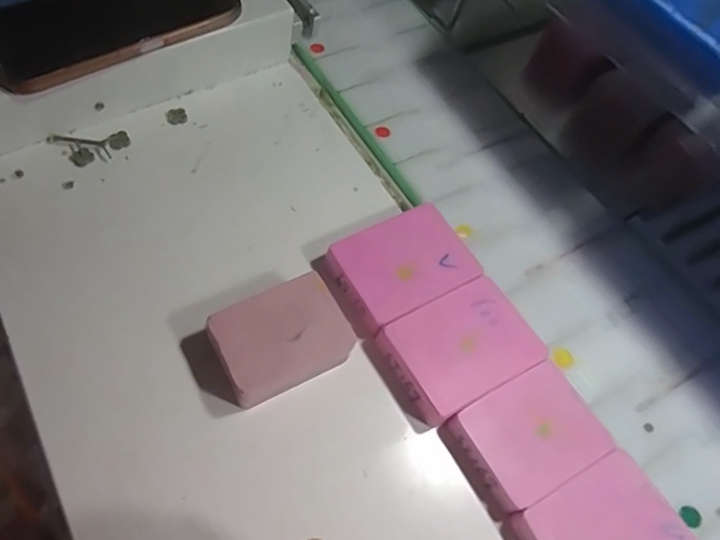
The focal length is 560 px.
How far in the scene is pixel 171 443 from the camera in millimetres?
277

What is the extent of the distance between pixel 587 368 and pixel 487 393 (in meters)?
0.070

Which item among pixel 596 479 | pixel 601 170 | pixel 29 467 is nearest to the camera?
pixel 596 479

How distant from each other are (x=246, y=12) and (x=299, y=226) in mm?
155

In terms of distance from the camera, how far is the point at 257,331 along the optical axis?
11.22 inches

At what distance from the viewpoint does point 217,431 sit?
28.4cm

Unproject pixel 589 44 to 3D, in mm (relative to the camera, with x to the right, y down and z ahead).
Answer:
(167, -167, 439)

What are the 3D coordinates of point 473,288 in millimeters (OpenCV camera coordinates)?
(64, 11, 335)

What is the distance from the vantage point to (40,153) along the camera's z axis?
35.0 centimetres

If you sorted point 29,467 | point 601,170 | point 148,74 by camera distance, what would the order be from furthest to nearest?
point 601,170 > point 148,74 > point 29,467

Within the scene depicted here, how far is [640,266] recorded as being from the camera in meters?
0.388

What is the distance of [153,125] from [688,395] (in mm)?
373

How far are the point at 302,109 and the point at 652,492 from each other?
1.039ft

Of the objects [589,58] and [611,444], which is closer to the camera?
[611,444]

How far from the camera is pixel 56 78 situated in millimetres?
318

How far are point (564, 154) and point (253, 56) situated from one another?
241 millimetres

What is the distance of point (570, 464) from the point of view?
29.6 cm

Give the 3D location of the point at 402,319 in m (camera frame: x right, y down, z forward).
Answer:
(0.022, 0.028, 0.316)

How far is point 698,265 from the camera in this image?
1.325 feet

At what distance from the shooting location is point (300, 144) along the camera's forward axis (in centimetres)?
39.3

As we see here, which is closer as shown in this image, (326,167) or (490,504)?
(490,504)

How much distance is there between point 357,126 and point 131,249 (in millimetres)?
186

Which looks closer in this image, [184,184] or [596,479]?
[596,479]
